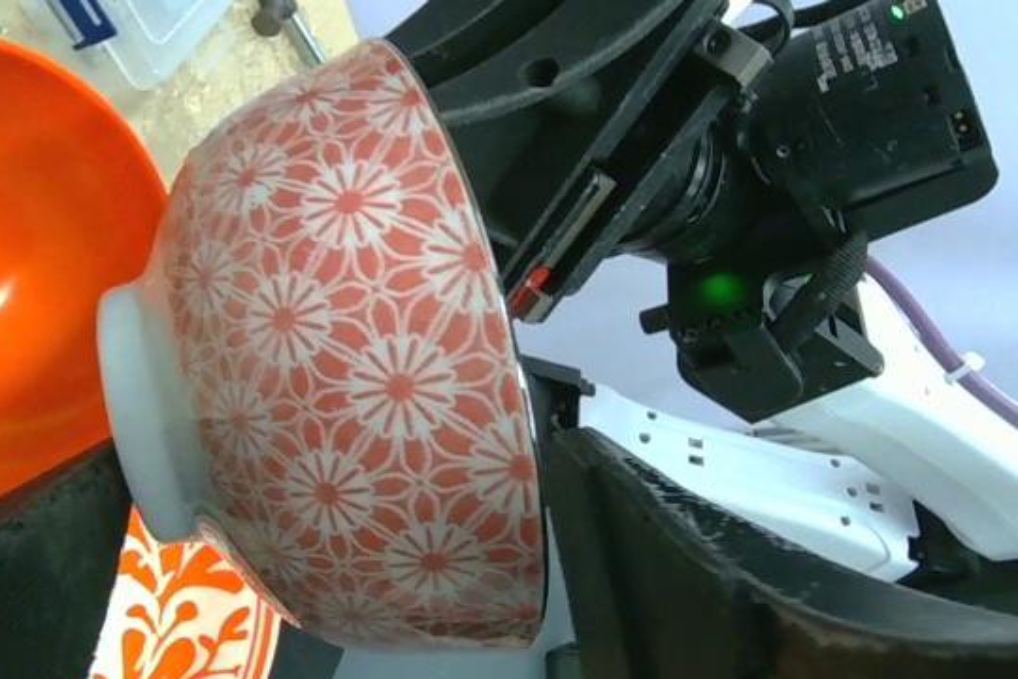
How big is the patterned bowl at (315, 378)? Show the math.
Physical size ≈ 8.6 cm
Edges: (250, 103), (372, 648)
Size in pixels = sqrt((372 - 250)^2 + (648 - 103)^2) = 558 px
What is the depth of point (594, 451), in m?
0.143
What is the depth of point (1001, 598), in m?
0.393
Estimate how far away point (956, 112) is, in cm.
22.1
